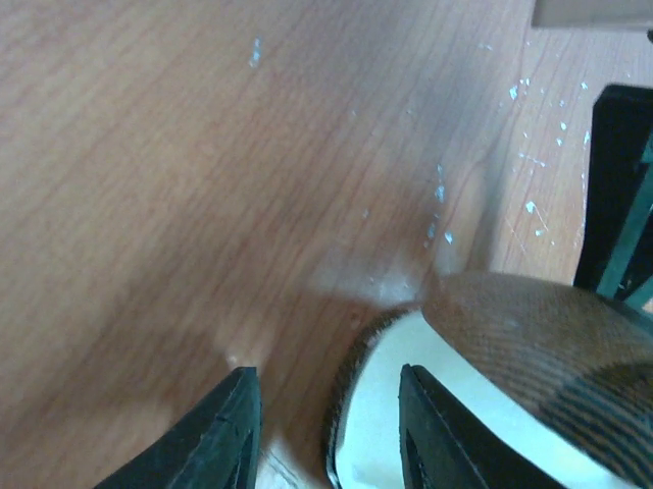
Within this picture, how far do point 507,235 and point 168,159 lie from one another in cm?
13.6

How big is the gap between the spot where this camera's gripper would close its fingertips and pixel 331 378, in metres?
0.017

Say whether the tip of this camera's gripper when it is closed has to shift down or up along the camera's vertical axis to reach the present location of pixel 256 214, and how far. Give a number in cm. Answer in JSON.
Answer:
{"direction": "up", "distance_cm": 4.3}

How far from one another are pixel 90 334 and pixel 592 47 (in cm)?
30.8

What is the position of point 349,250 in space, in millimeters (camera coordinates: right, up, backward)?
(8, -1, -122)

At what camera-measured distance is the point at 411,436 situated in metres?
0.078

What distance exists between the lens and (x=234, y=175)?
0.348 ft

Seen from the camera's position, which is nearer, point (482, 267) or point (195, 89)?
point (195, 89)

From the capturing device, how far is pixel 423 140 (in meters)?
0.149

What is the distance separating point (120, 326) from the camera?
0.086 m

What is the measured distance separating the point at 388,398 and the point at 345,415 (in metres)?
0.015

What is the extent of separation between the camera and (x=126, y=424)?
0.275 ft

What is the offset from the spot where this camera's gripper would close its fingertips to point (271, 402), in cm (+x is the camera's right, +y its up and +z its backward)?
(-1.4, -0.5, -0.7)

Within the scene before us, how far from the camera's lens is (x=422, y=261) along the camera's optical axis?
0.453ft

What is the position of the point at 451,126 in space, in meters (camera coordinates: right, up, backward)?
(0.051, 0.048, -0.159)

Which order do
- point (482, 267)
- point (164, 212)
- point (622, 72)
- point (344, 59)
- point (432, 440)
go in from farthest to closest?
point (622, 72) > point (482, 267) > point (344, 59) > point (164, 212) > point (432, 440)

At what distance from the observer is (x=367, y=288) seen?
0.124m

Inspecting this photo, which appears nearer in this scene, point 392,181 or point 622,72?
point 392,181

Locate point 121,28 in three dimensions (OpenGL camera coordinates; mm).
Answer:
(-49, 53, -96)

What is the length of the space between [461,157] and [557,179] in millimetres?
73

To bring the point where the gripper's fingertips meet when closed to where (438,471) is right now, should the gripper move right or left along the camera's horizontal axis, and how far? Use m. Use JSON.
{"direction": "right", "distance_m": 0.016}

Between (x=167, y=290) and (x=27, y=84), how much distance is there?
0.174 ft

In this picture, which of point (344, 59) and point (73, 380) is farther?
point (344, 59)

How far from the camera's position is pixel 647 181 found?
106 mm

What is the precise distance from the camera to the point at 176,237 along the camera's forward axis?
0.313ft

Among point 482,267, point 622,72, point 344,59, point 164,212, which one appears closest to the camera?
point 164,212

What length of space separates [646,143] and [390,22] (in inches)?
3.70
